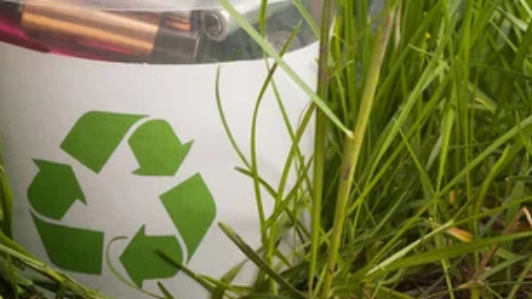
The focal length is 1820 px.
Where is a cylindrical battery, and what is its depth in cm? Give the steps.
Position in the image: (106, 30)
Edge pixels: (21, 11), (197, 51)
Size in the image = √((197 - 21)² + (51 - 11)²) = 180 px
Physical size ≈ 4.8 cm
Depth = focal length × physical size / size in the image = 1820 × 4.8 / 180 = 48.5 cm
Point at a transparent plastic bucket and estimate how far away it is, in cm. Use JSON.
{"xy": [138, 77], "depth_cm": 48.5}
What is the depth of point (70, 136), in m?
0.492
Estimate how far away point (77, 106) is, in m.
0.489
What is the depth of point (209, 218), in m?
0.499
